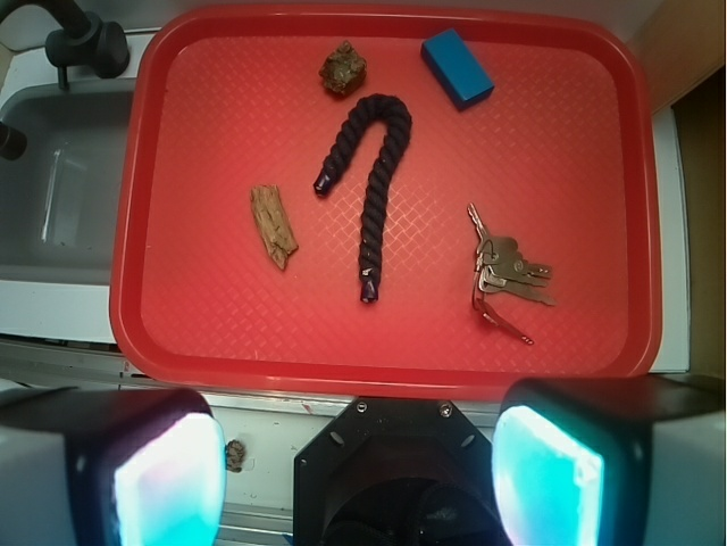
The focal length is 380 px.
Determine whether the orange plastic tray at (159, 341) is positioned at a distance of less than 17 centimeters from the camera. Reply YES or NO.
NO
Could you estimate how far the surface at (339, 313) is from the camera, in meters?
0.278 meters
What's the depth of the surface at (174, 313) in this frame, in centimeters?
28.1 centimeters
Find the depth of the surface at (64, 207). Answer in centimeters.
30.7 centimeters
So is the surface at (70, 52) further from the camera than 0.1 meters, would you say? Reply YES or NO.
YES
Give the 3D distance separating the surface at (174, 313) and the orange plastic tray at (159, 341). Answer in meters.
0.024 meters
